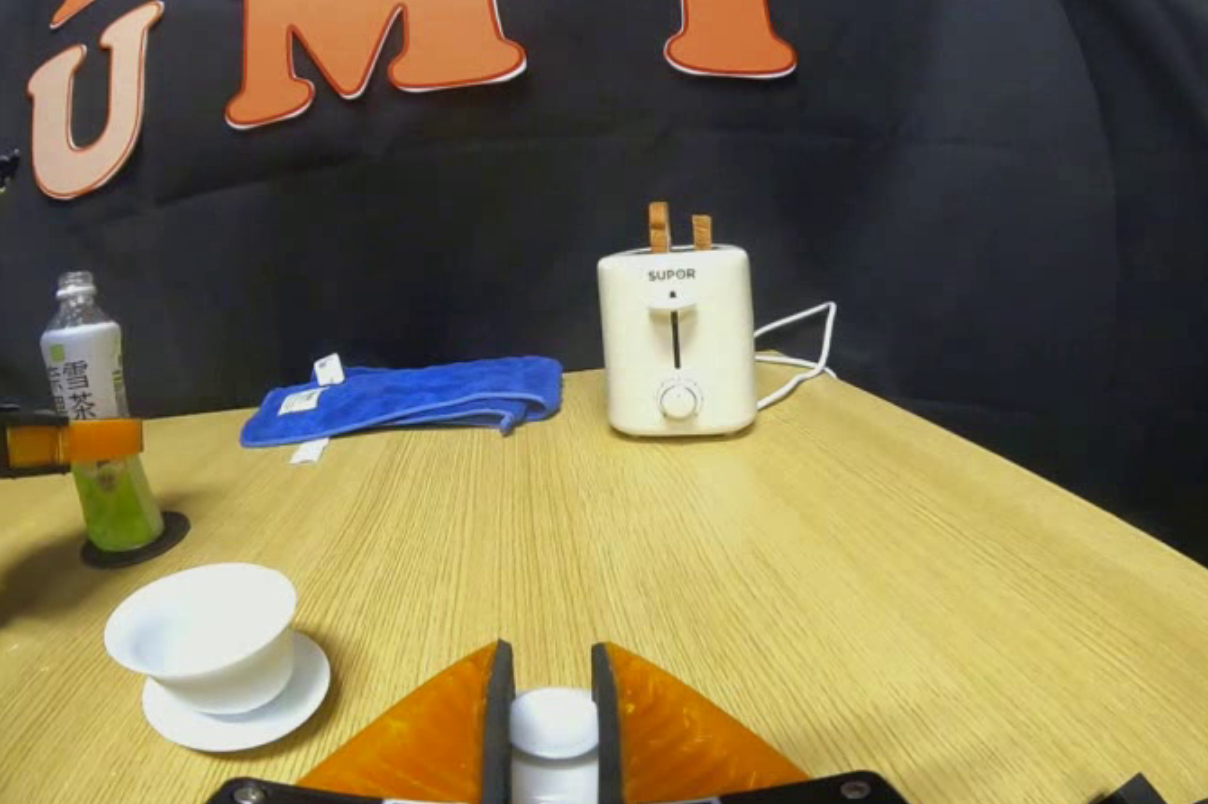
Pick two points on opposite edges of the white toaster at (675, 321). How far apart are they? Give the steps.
Physical span ≈ 12.0 cm
Endpoints: (603, 327), (752, 316)
Apparent span = √((752 − 603)² + (327 − 316)²) = 149 px
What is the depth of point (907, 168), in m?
0.561
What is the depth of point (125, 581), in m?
0.294
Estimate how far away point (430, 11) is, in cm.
54.4
